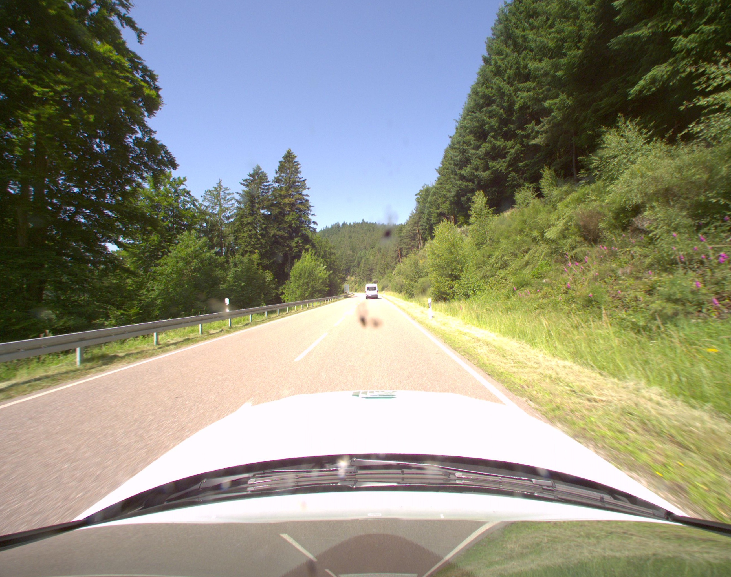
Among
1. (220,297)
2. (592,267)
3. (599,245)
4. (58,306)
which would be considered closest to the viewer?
(592,267)

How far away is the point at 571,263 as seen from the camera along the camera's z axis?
12035mm

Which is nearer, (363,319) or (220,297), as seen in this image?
(363,319)

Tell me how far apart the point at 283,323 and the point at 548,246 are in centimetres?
1425

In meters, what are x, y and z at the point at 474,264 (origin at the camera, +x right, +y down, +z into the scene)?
(7.67, -1.65, 20.25)

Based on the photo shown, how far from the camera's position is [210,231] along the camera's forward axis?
42.8m

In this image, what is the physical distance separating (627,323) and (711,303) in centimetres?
149

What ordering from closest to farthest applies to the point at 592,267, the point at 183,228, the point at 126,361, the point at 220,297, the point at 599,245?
the point at 126,361
the point at 592,267
the point at 599,245
the point at 220,297
the point at 183,228

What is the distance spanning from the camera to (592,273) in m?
9.17

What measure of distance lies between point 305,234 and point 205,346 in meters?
45.5

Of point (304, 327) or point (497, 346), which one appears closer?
point (497, 346)

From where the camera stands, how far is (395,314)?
16.7 m

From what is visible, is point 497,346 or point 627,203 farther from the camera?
point 627,203

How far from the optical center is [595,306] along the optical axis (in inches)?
304

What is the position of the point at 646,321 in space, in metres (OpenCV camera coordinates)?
(5.88, 0.73, 5.83)

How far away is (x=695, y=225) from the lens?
7497mm

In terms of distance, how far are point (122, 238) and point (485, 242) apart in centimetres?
2405

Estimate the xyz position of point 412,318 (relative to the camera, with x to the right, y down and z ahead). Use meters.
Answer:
(2.22, 1.64, 14.57)

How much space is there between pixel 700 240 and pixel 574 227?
618 centimetres

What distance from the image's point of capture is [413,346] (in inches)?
286

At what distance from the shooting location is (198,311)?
53.4ft

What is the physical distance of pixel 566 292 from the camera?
32.1 ft

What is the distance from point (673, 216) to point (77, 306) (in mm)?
24469
